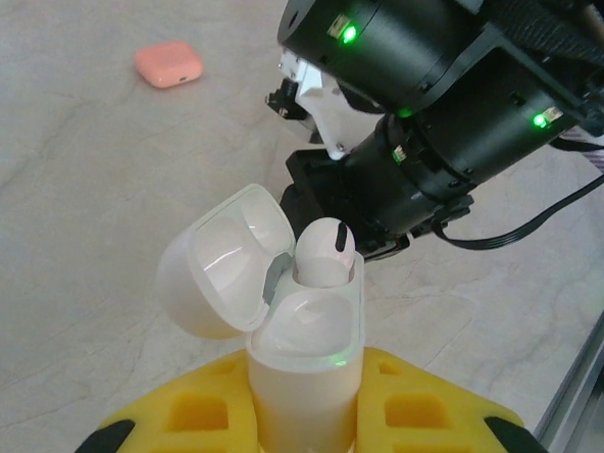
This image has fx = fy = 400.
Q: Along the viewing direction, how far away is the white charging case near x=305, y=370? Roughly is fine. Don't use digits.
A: Six centimetres.
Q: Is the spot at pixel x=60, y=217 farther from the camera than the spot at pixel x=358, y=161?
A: Yes.
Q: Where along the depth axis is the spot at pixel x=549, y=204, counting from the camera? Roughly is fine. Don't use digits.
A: Forty-nine centimetres.
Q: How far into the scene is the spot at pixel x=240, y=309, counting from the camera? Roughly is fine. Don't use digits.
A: Seven centimetres.
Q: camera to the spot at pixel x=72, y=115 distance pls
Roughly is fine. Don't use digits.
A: Thirty-three centimetres.
